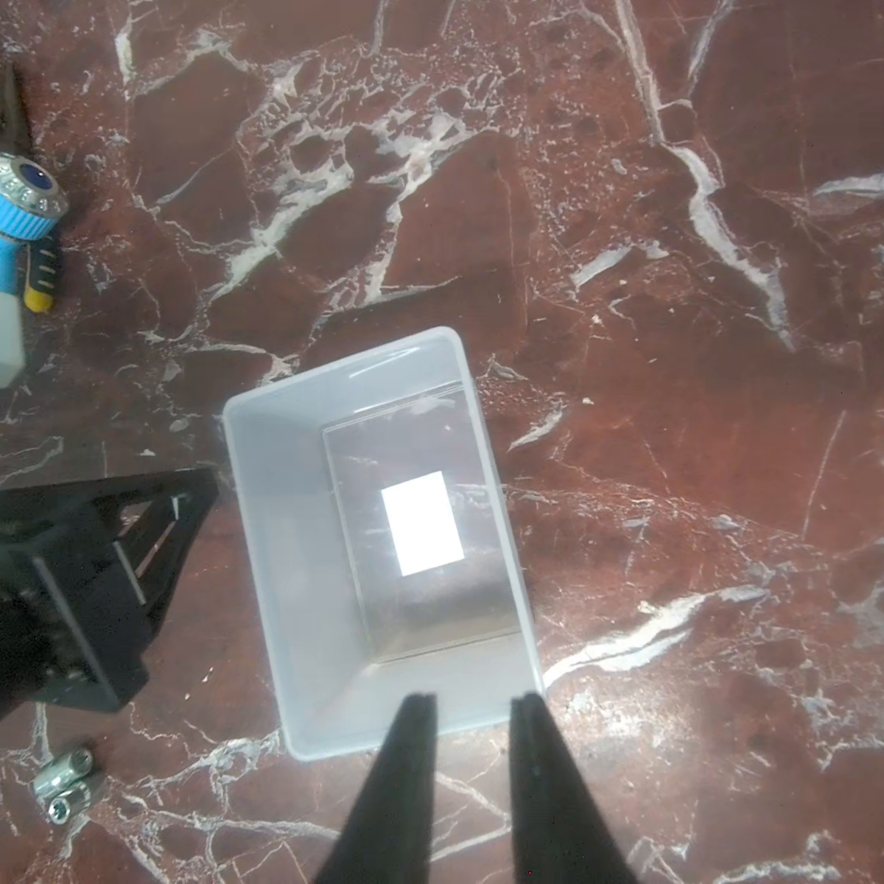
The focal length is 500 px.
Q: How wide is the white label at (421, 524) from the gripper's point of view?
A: 36 millimeters.
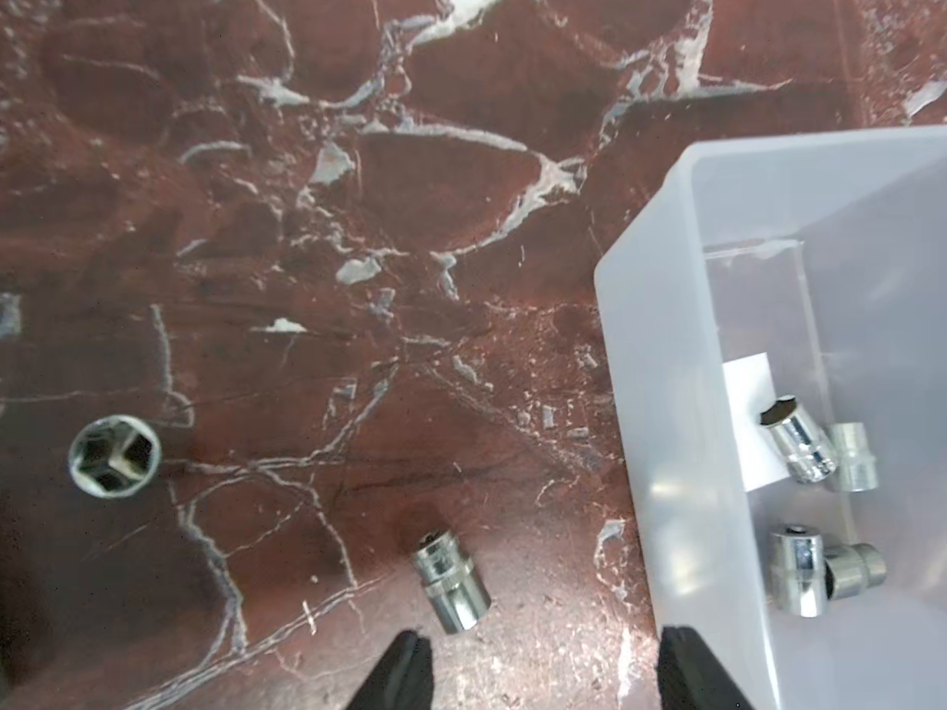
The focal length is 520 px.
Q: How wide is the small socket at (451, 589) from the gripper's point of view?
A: 17 millimeters.
